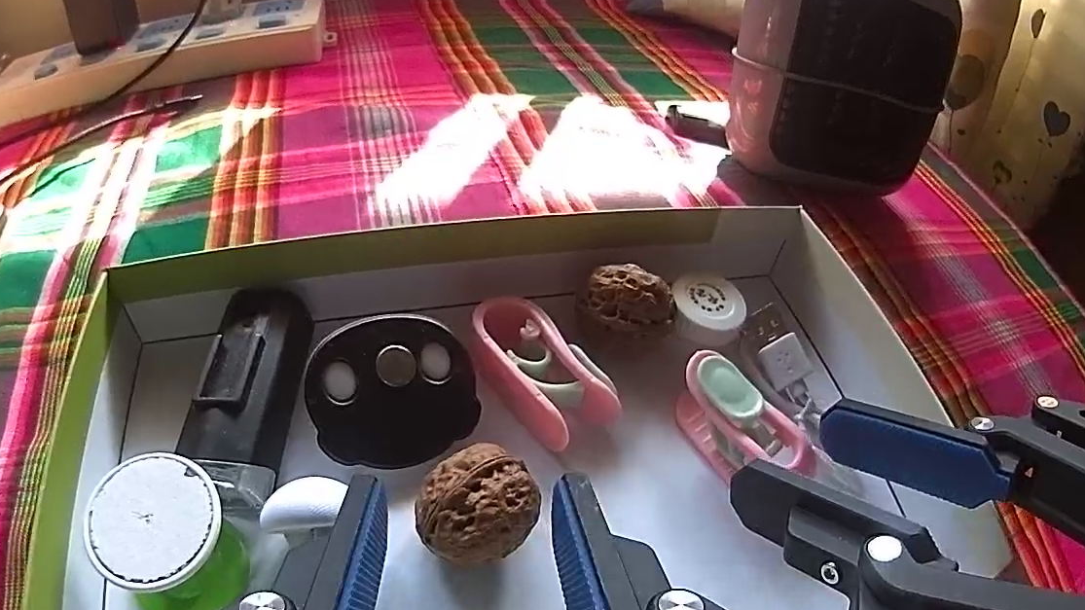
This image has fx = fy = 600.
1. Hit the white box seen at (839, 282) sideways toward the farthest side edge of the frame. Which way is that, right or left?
left
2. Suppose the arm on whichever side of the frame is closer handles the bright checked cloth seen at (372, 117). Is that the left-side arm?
yes
